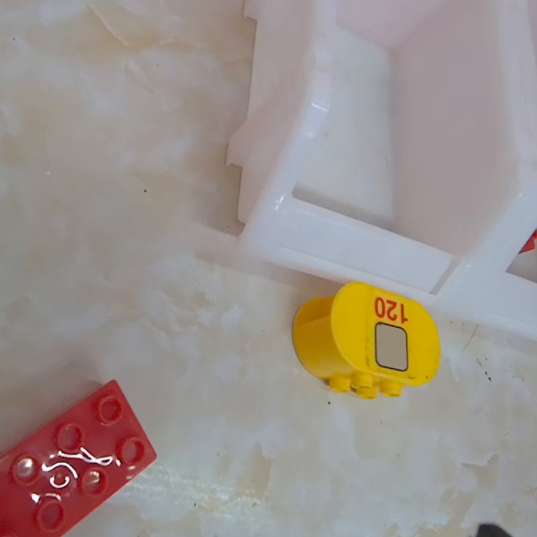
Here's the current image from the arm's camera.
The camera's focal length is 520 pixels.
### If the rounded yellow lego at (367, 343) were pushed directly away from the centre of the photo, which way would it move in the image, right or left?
right

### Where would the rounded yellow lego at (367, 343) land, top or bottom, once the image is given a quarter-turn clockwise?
bottom

